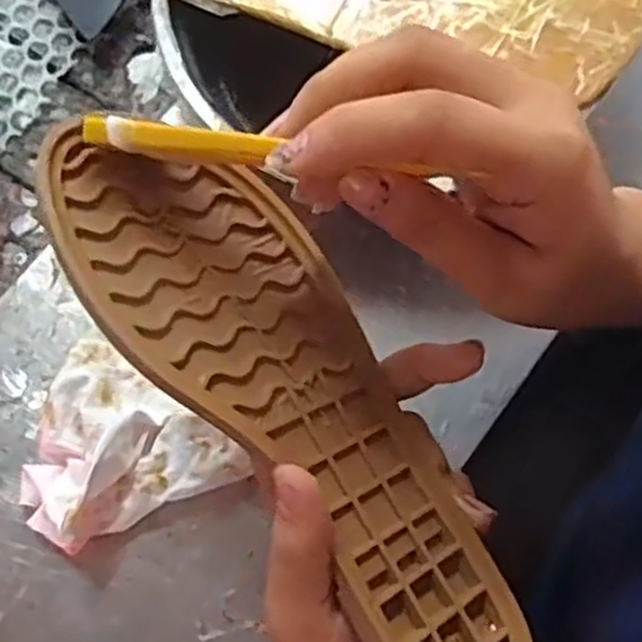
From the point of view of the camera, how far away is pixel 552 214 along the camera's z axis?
23.8 cm

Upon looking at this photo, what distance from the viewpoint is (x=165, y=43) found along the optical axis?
1.274 ft

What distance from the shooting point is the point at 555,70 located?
37.2 centimetres

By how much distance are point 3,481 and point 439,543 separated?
21.5cm

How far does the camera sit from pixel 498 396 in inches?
15.42

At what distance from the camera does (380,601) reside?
0.812 ft

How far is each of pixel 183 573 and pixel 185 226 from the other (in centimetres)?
16.9

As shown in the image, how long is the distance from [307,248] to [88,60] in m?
0.252

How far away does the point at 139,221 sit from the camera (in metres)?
0.274

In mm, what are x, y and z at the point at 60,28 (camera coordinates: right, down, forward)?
(-152, -167, 483)

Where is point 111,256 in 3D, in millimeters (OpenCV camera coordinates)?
(-68, -20, 262)

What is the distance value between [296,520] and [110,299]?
3.60 inches

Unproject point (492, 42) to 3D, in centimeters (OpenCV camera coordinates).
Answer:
(7.6, -12.2, 37.7)

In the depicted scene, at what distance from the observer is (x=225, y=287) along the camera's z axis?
0.918 feet

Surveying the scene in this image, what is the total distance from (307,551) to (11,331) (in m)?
0.229

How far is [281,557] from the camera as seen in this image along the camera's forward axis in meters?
0.236

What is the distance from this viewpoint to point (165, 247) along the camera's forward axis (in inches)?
10.81
